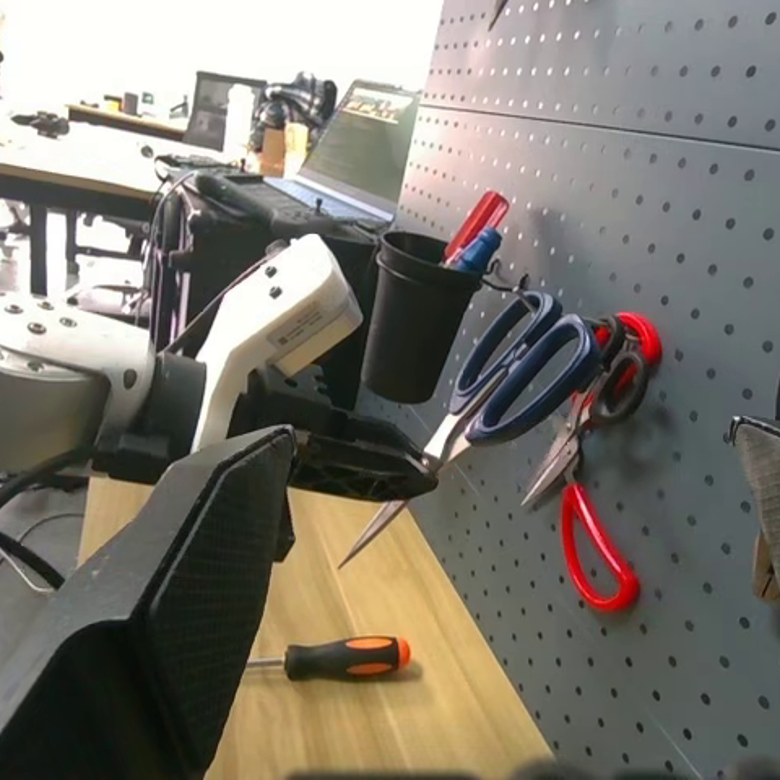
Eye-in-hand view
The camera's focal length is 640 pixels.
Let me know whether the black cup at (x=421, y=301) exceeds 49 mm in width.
Yes.

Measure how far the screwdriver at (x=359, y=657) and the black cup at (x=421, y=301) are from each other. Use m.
~0.248 m

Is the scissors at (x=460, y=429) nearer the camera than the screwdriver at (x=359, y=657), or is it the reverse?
Pretty sure it's the scissors.

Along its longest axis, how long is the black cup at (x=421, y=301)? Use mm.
It's 133 mm long.

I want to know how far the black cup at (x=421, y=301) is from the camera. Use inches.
The depth is 18.1 in.

